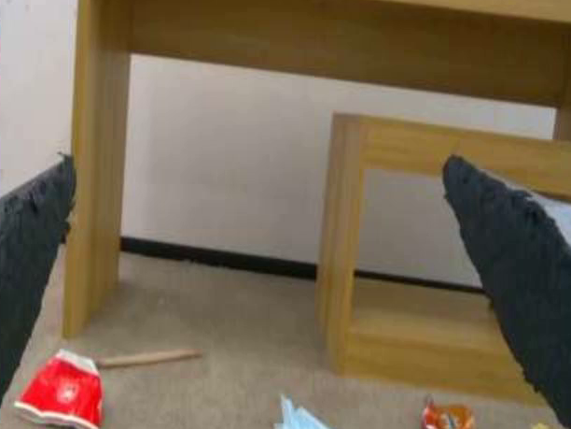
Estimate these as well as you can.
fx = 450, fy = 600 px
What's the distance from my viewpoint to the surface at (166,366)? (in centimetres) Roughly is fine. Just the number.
99
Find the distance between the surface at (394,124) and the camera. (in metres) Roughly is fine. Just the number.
1.04
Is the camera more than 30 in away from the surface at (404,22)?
yep
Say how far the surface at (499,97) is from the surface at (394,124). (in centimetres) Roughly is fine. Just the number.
51
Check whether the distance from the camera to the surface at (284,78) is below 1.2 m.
nope
